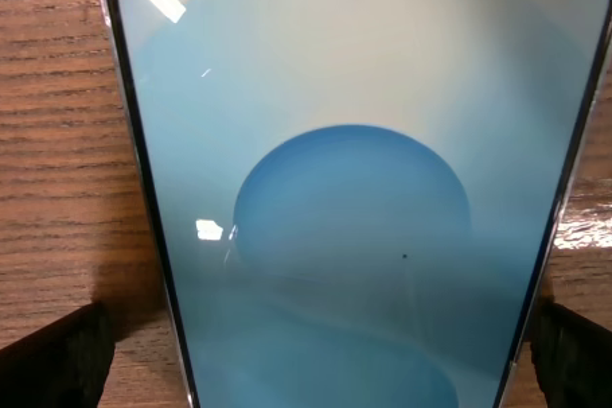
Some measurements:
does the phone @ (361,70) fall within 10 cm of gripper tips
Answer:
Yes
